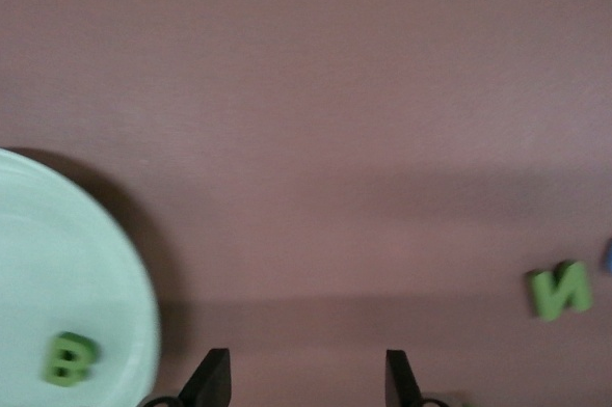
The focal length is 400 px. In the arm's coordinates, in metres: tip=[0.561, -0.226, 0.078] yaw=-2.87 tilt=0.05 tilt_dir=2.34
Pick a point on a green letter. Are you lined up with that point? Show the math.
Green letter: at (555, 291)
Going straight down, the gripper lands at: (311, 312)
Offset right in the picture ≈ 0.149 m
Offset up in the picture ≈ 0.012 m
Picture right, in the arm's axes = (cos(yaw), sin(yaw)) = (cos(-2.87), sin(-2.87)) = (-0.963, -0.268)
Picture up, in the arm's axes = (-sin(yaw), cos(yaw)) = (0.268, -0.963)
Move = offset right × picture right + offset up × picture up = 0.149 × (-0.963, -0.268) + 0.012 × (0.268, -0.963) = (-0.140, -0.051) m
Goal = tip + move = (0.561, -0.226) + (-0.140, -0.051) = (0.421, -0.277) m
Length of the move = √((-0.140)² + (-0.051)²) = 0.149 m
Lined up (within 0.02 m)? 0.149 ≥ 0.02, so no
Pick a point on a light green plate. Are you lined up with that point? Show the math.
Light green plate: at (71, 273)
Going straight down, the gripper lands at: (311, 312)
Offset right in the picture ≈ -0.141 m
Offset up in the picture ≈ 0.030 m
Picture right, in the arm's axes = (cos(yaw), sin(yaw)) = (cos(-2.87), sin(-2.87)) = (-0.963, -0.268)
Picture up, in the arm's axes = (-sin(yaw), cos(yaw)) = (0.268, -0.963)
Move = offset right × picture right + offset up × picture up = -0.141 × (-0.963, -0.268) + 0.030 × (0.268, -0.963) = (0.144, 0.009) m
Goal = tip + move = (0.561, -0.226) + (0.144, 0.009) = (0.705, -0.217) m
Length of the move = √(0.144² + 0.009²) = 0.144 m
Lined up (within 0.02 m)? 0.144 ≥ 0.02, so no
